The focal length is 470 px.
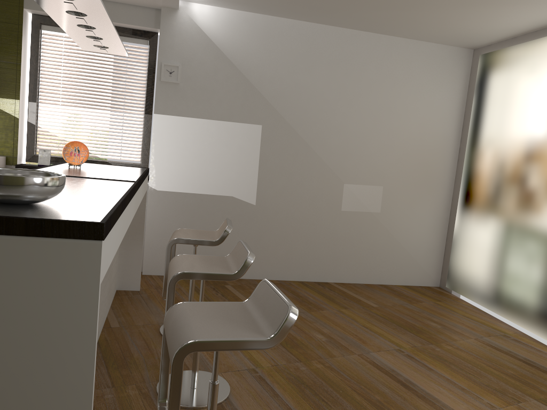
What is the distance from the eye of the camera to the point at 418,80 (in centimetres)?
523

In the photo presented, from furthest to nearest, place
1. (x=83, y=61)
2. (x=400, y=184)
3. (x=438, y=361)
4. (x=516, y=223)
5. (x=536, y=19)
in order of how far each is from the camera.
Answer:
(x=400, y=184), (x=83, y=61), (x=516, y=223), (x=536, y=19), (x=438, y=361)

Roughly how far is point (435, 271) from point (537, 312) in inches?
60.3

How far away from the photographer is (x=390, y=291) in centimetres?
520

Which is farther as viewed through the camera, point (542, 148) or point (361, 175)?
point (361, 175)

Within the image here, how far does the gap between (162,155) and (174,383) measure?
345 centimetres

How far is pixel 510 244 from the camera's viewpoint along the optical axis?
450cm

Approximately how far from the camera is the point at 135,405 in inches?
98.0

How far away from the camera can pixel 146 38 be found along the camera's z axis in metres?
4.84

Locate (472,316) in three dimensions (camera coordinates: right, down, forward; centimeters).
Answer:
(193, 109, 460)

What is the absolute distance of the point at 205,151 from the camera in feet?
15.9

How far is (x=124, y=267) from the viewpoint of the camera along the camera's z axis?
4.30 m

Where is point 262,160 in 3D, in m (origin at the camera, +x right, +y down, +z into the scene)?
(-0.12, -0.46, 4.99)

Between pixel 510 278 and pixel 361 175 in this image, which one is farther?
pixel 361 175

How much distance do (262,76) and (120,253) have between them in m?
2.25

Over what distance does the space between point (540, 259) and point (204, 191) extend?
320 centimetres

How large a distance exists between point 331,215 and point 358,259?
61 centimetres

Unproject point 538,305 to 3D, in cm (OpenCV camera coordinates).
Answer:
(230, 87, 411)

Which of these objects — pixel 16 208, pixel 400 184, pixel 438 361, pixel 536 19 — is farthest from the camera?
pixel 400 184

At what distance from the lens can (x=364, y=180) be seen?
5.25m

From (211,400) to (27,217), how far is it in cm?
97

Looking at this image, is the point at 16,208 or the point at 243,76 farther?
the point at 243,76

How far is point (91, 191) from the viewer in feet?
7.02
